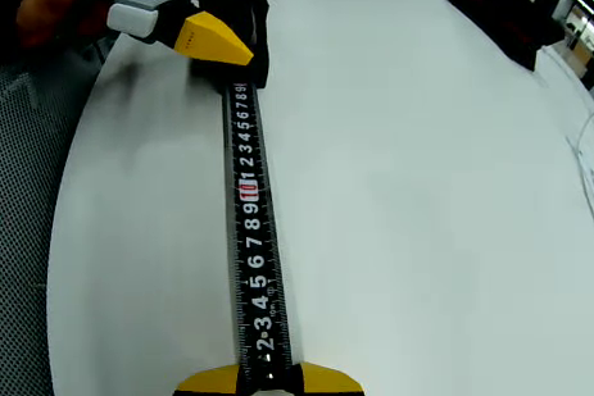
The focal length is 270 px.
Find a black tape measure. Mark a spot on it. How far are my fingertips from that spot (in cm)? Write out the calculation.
Where the fingertips would meet: pixel (277, 353), depth ≈ 12.5 cm
Black tape measure: pixel (264, 358), depth ≈ 10.5 cm
Ahead = object depth - fingertip depth = 10.5 - 12.5 = -2.0 cm
Right of the fingertips ≈ -0.6 cm
Down from the fingertips ≈ -0.8 cm
Total distance = √(ahead² + right² + down²) = √((-2.0)² + (-0.6)² + (-0.8)²) = 2.2 cm
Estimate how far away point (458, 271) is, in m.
0.139
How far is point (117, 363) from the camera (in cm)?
12.9
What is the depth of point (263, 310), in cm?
11.3
